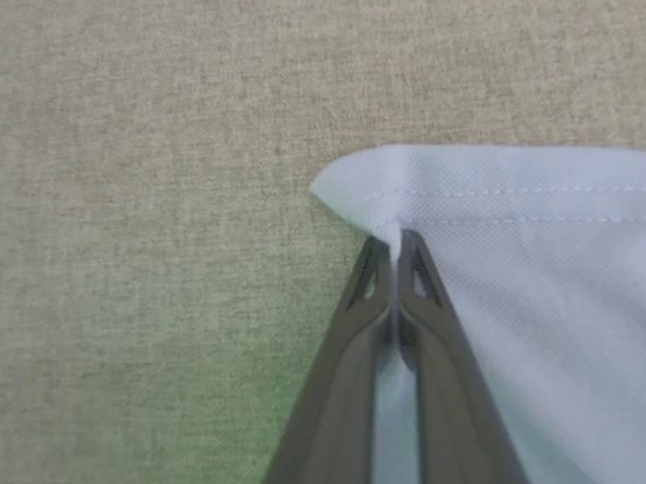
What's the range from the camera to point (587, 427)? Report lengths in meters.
0.084 m
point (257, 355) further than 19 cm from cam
no
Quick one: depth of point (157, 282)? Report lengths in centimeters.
10.4 cm
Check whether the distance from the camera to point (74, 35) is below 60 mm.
no
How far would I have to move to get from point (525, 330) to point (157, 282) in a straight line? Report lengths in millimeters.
84 mm
